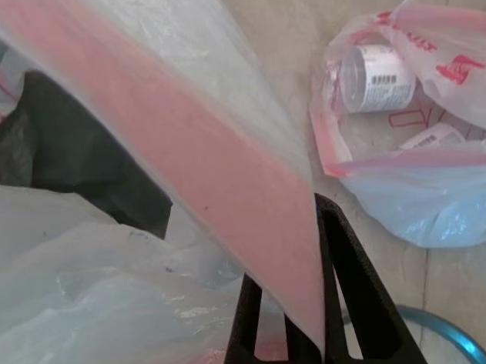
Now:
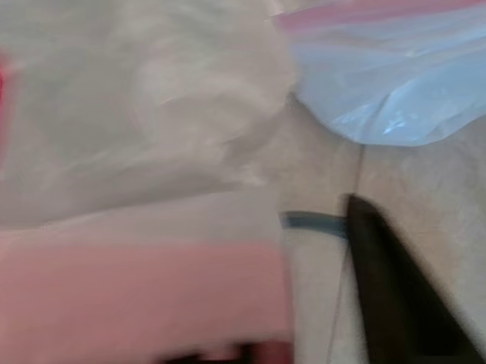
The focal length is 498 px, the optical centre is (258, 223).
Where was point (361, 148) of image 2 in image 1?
[426, 249]
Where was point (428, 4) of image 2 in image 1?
[451, 160]
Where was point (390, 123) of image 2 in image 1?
[445, 232]
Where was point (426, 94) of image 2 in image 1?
[467, 211]
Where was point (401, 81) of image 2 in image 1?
[445, 205]
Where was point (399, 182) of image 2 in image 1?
[464, 272]
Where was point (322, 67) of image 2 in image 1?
[382, 196]
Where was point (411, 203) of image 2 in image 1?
[477, 289]
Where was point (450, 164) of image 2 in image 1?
out of view
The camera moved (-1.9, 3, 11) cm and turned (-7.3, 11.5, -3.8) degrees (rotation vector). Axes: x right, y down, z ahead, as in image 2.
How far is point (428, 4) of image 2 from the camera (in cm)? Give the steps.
In image 1: (451, 160)
Lens distortion: small
With the camera's turn undone = (451, 160) rotated by (7.3, -11.5, 3.8) degrees = (351, 109)
Parallax in y = 109 - 4 = 105 px
Pixels from centre = 109 - 223 = -114 px
Depth = (focal length * move down - pixels from centre * move ahead) / parallax = (498 * 3 - (-114) * 11) / 105 = (1494 - (-1254)) / 105 = 2748 / 105 = 26.2 cm
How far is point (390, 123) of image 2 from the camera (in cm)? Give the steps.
In image 1: (445, 232)
Lens distortion: small
With the camera's turn undone = (445, 232) rotated by (7.3, -11.5, 3.8) degrees = (339, 178)
Parallax in y = 178 - 123 = 55 px
Pixels from centre = 178 - 223 = -45 px
Depth = (focal length * move down - pixels from centre * move ahead) / parallax = (498 * 3 - (-45) * 11) / 55 = (1494 - (-495)) / 55 = 1989 / 55 = 36.2 cm
